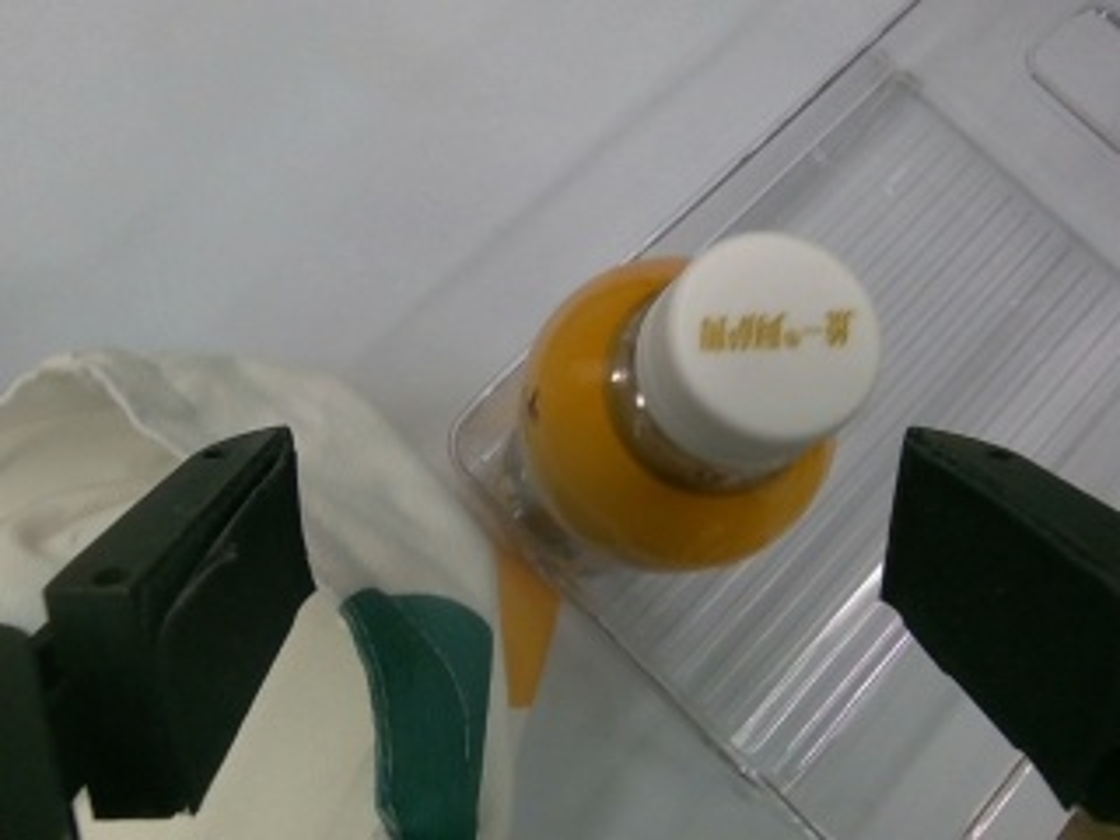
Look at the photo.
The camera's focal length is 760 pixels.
**left or right: which way should the white cap near (757, 341) move to be centred horizontally in the shot?**
left

**Does the white cap near (757, 341) come in wider than 1.9 centimetres? (yes/no)**
Yes.

**How must the bottle near (705, 358) translate in the camera frame (left/right, up/down, forward/back) to arrive where the white cap near (757, 341) is? [cm]**
0.7 to the right, 0.2 up and 0.1 forward

